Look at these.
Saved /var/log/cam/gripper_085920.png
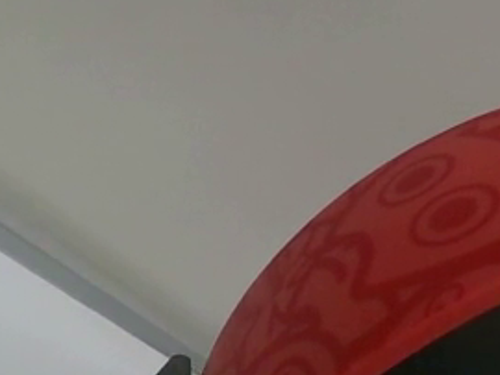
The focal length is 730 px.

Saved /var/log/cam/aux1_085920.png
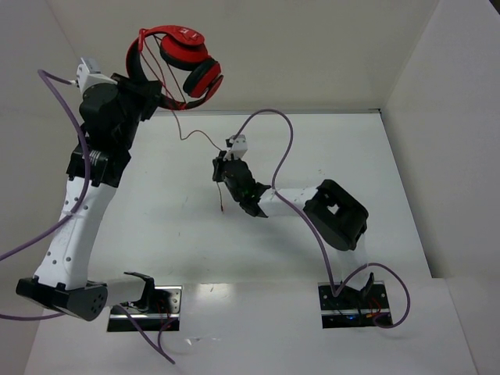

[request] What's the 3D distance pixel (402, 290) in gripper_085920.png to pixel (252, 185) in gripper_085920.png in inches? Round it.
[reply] The direct distance between pixel (402, 290) in gripper_085920.png and pixel (252, 185) in gripper_085920.png works out to 23 inches.
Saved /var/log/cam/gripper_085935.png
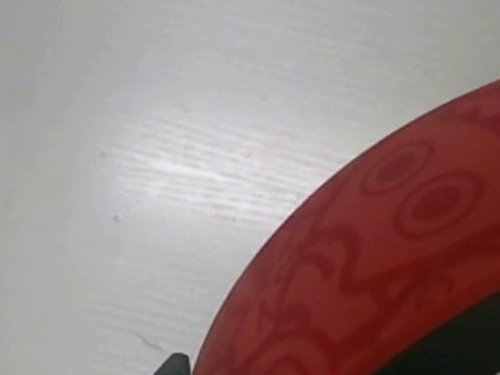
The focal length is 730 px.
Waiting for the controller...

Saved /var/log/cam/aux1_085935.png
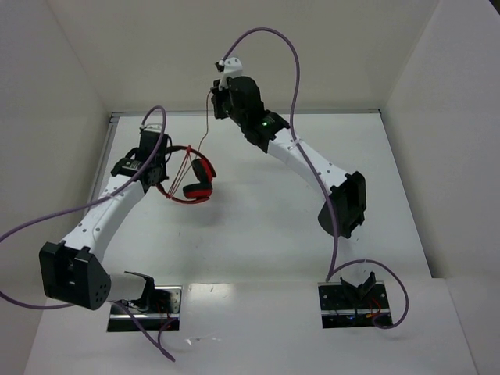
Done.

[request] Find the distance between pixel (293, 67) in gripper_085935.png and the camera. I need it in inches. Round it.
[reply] Measured from the camera, pixel (293, 67) in gripper_085935.png is 13 inches away.
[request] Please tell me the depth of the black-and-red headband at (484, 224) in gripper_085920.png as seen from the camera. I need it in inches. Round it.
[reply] The camera is separated from the black-and-red headband at (484, 224) in gripper_085920.png by 3 inches.
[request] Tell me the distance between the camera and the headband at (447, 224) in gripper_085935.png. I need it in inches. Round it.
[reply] From the look of it, the headband at (447, 224) in gripper_085935.png is 3 inches from the camera.
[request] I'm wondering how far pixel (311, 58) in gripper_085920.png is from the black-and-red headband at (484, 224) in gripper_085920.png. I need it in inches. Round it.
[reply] The direct distance between the black-and-red headband at (484, 224) in gripper_085920.png and pixel (311, 58) in gripper_085920.png works out to 19 inches.
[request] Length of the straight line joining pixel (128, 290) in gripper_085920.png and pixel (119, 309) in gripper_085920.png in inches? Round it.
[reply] Pixel (128, 290) in gripper_085920.png and pixel (119, 309) in gripper_085920.png sit about 1 inch from each other.
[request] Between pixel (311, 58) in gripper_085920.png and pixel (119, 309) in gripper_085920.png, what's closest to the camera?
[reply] Between pixel (311, 58) in gripper_085920.png and pixel (119, 309) in gripper_085920.png, the one that comes first in depth is pixel (311, 58) in gripper_085920.png.
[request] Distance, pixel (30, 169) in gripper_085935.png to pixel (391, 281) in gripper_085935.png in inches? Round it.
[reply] Measured in 3D, the distance from pixel (30, 169) in gripper_085935.png to pixel (391, 281) in gripper_085935.png is 12 inches.
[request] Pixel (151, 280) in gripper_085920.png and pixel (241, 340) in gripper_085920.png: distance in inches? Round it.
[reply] Taking depth into account, pixel (151, 280) in gripper_085920.png and pixel (241, 340) in gripper_085920.png are 28 inches apart.
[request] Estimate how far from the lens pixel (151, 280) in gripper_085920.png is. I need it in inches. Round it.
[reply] The estimated depth of pixel (151, 280) in gripper_085920.png from the camera is 31 inches.
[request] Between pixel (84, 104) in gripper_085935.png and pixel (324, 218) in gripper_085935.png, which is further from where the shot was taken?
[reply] When pixel (324, 218) in gripper_085935.png and pixel (84, 104) in gripper_085935.png are compared by camera distance, the farther is pixel (84, 104) in gripper_085935.png.
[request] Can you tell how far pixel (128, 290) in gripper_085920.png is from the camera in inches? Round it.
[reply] The z-distance from the camera to pixel (128, 290) in gripper_085920.png is 31 inches.
